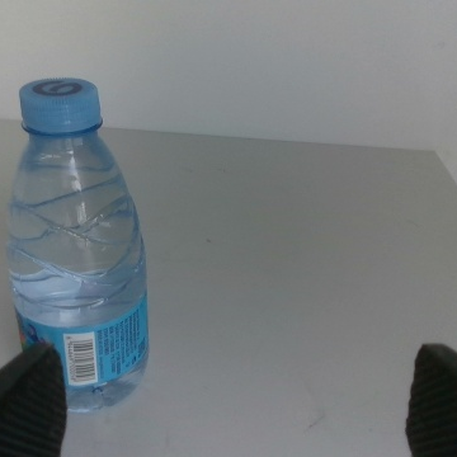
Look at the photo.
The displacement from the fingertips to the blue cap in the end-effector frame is 2in left, 2in up and 5in forward.
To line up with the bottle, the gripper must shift left.
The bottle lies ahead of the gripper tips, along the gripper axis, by 5in.
